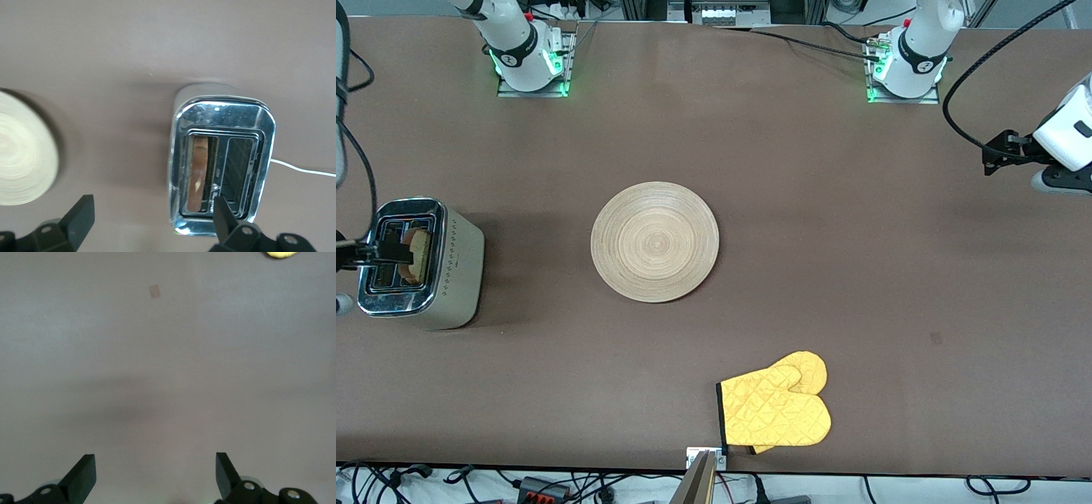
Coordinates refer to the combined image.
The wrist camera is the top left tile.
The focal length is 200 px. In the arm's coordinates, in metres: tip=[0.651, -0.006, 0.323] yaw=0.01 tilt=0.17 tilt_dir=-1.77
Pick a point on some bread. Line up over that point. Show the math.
Bread: pixel (199, 169)
Going straight down, the gripper lands at: (168, 112)
Gap right in the image ~ 0.052 m
Gap up in the image ~ -0.042 m
Image right, in the arm's axes = (cos(yaw), sin(yaw)) = (cos(0.01), sin(0.01)) = (1.000, 0.010)
Image up, in the arm's axes = (-sin(yaw), cos(yaw)) = (-0.010, 1.000)
Move = gap right * image right + gap up * image up = 0.052 * (1.000, 0.010) + (-0.042) * (-0.010, 1.000) = (0.052, -0.041) m
Target = tip + move = (0.651, -0.006) + (0.052, -0.041) = (0.703, -0.047) m
Distance to move = sqrt(0.052**2 + (-0.041)**2) = 0.066 m
Lined up already (within 0.02 m)? 0.066 >= 0.02, so no
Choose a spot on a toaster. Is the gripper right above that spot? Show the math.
Toaster: pixel (220, 163)
Going straight down, the gripper lands at: (168, 112)
Gap right in the image ~ 0.087 m
Gap up in the image ~ -0.043 m
Image right, in the arm's axes = (cos(yaw), sin(yaw)) = (cos(0.01), sin(0.01)) = (1.000, 0.010)
Image up, in the arm's axes = (-sin(yaw), cos(yaw)) = (-0.010, 1.000)
Move = gap right * image right + gap up * image up = 0.087 * (1.000, 0.010) + (-0.043) * (-0.010, 1.000) = (0.087, -0.042) m
Target = tip + move = (0.651, -0.006) + (0.087, -0.042) = (0.738, -0.048) m
Distance to move = sqrt(0.087**2 + (-0.042)**2) = 0.097 m
Lined up (within 0.02 m)? 0.097 >= 0.02, so no
